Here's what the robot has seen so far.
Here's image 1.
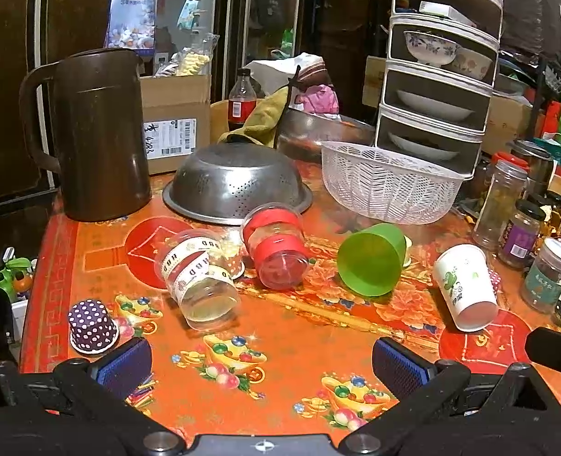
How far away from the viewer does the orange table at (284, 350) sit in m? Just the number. 0.288
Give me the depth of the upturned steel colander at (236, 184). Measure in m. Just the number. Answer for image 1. 0.482
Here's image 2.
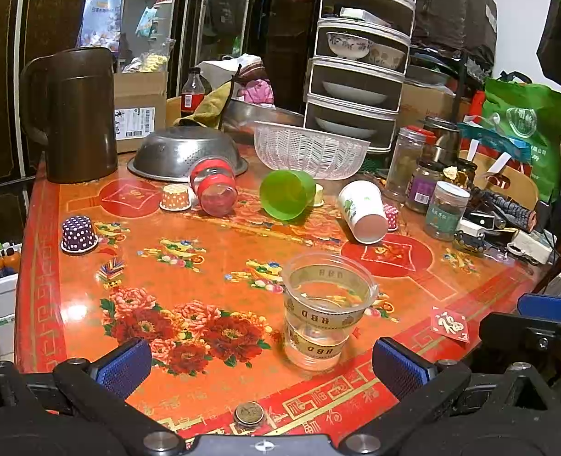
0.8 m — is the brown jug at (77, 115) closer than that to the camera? yes
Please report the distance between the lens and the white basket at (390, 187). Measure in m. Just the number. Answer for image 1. 0.437
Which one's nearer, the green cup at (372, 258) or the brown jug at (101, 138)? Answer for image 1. green cup
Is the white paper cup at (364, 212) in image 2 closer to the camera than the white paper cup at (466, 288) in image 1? no
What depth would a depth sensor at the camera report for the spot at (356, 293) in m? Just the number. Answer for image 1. 0.368
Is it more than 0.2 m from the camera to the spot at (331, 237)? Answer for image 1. yes
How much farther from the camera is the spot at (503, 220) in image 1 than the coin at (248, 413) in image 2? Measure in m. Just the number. 0.254
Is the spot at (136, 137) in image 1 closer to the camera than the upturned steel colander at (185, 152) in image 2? yes
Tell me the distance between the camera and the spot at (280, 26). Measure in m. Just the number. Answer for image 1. 1.085
